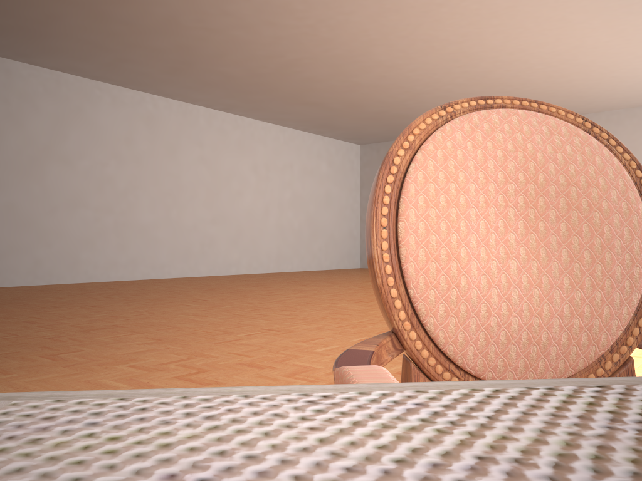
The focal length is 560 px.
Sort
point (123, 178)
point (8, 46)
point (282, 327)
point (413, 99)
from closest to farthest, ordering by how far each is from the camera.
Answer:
point (282, 327)
point (8, 46)
point (123, 178)
point (413, 99)

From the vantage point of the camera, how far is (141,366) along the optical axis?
333cm

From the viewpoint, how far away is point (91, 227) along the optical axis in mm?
10940

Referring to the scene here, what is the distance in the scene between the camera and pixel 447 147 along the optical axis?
69 centimetres

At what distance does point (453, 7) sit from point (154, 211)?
7455mm

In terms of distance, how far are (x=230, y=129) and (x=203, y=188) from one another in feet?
5.70

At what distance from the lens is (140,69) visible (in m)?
10.3

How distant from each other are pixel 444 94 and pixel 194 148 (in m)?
5.76

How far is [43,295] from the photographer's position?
8.12m

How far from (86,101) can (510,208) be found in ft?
38.0

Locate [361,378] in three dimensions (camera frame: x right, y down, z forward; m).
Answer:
(0.03, 0.10, 0.43)

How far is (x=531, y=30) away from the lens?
844cm

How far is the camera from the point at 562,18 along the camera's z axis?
26.2 ft

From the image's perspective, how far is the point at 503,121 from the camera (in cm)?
72

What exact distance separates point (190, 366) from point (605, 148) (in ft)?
9.82

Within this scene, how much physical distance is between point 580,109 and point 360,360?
14547mm

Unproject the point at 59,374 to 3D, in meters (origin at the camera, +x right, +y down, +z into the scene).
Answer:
(-1.47, 0.72, 3.13)

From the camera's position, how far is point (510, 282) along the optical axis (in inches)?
26.5

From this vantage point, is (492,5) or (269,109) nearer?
(492,5)

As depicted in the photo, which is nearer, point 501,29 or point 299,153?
point 501,29

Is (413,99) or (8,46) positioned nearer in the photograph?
(8,46)

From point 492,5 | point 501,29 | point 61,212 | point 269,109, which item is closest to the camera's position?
point 492,5

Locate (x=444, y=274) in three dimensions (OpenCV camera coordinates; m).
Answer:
(0.15, 0.03, 0.66)
